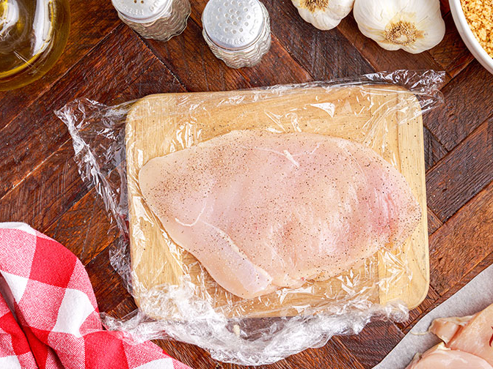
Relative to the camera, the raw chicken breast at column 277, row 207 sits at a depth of 351 millimeters.
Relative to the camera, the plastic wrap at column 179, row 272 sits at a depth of 362 millimeters.
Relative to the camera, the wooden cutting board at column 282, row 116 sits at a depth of 364 millimeters.
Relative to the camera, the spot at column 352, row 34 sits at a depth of 370 millimeters.
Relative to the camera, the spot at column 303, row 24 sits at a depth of 370 millimeters.
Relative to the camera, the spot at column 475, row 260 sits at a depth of 376 millimeters.
